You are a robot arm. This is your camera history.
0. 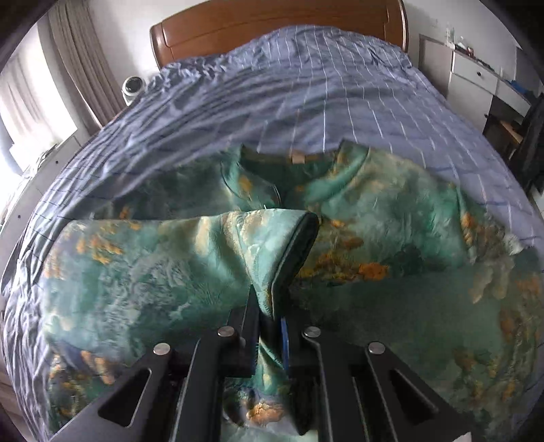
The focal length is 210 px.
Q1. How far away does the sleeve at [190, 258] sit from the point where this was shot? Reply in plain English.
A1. Close to 5.8 inches.

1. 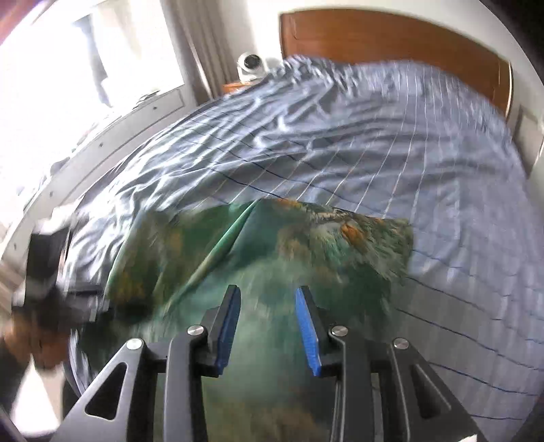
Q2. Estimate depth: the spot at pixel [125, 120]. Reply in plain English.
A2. About 54.6 inches from the camera.

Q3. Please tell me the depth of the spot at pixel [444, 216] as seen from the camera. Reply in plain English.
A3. It's 11.6 inches away.

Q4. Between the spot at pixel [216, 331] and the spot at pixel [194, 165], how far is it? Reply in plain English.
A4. ~19.7 inches

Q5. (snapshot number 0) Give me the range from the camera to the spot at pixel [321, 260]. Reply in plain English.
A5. It's 6.3 inches away.

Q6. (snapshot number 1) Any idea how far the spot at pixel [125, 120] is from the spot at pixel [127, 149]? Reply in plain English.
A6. 11.4 inches or so.

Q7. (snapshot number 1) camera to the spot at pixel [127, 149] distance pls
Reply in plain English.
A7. The camera is 59.9 inches from the spot at pixel [127, 149].

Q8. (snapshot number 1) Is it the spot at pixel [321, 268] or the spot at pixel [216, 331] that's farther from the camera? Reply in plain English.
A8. The spot at pixel [321, 268] lies farther out.

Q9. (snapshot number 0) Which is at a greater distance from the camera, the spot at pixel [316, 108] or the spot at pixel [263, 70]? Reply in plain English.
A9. It's the spot at pixel [263, 70].

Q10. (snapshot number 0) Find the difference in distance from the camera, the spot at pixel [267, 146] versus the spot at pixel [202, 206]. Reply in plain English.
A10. It's 3.2 inches deeper.

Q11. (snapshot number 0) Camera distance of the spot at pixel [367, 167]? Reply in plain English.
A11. Roughly 8.1 inches from the viewpoint.

